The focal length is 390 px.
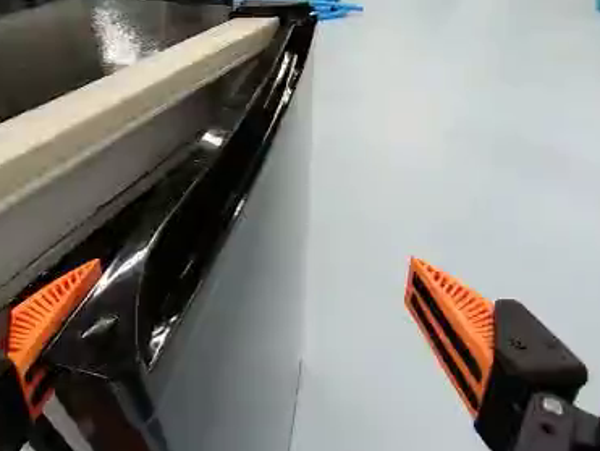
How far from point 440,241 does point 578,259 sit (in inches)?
15.41

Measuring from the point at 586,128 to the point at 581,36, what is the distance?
157.6cm

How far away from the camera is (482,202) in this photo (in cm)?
144.6

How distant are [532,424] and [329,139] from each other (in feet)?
5.53

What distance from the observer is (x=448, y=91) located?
7.089 ft

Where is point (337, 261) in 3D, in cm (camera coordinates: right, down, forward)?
(10.6, 10.2, 119.2)

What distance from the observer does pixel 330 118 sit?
189.8 centimetres

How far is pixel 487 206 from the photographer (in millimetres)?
1434

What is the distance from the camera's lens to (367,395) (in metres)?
0.91

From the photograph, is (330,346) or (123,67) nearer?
(123,67)

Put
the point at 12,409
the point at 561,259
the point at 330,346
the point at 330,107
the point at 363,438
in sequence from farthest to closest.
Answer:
1. the point at 330,107
2. the point at 561,259
3. the point at 330,346
4. the point at 363,438
5. the point at 12,409

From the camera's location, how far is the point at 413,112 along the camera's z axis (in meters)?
1.98

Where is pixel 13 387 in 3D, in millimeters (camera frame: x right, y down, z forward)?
(-86, 49, 112)

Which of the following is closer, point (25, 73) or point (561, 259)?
point (25, 73)

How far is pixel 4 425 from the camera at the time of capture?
0.360ft

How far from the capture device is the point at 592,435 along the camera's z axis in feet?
0.39

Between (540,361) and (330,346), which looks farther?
(330,346)

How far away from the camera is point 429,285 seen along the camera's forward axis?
167 mm

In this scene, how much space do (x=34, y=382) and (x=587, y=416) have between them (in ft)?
0.55

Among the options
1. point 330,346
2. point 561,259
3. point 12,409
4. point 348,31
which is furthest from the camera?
point 348,31

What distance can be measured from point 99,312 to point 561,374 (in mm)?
158

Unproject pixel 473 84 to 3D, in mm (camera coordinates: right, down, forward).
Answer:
(974, -804, 2248)

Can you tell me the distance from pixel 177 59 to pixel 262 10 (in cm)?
16.8
